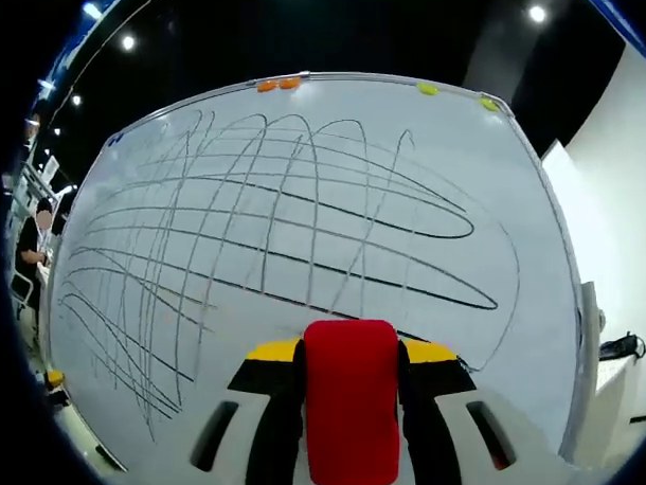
> Which is closer to where the photo was taken from, the surface at (257, 367) or the surface at (161, 321)?
The surface at (257, 367)
> Can you tell me whether the surface at (230, 231) or the surface at (348, 387) is closer to the camera?
The surface at (348, 387)
> Guess how far the surface at (228, 179) is from the lens. Round it.
20 cm
> Need depth of the surface at (279, 173) from the camera. Round it.
20 cm
> Camera-to-surface at (522, 199) range? Round it.
16 cm
